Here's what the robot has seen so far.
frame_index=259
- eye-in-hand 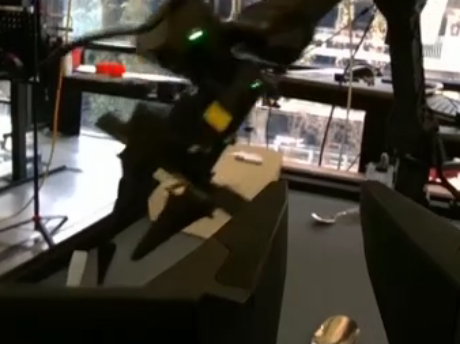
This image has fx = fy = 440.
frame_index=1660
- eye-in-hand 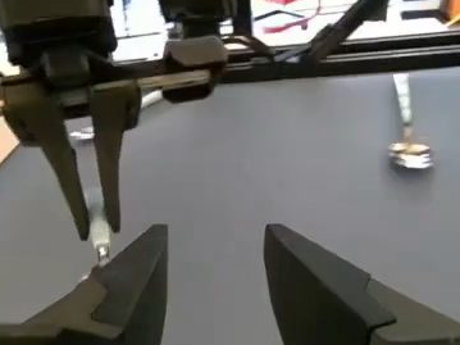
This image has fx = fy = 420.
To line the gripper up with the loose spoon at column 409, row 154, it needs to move 194 mm to the right.
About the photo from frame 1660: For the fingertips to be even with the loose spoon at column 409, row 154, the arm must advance 251 mm.
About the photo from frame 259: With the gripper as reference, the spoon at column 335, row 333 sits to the right.
